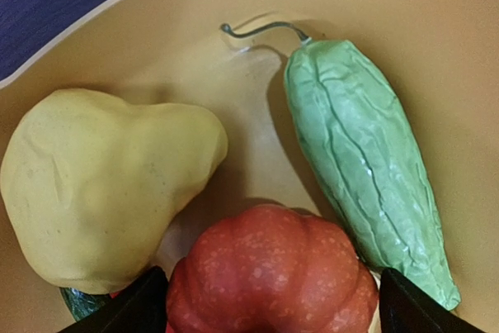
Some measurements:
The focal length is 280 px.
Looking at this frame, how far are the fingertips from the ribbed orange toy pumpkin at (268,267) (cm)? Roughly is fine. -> 3 centimeters
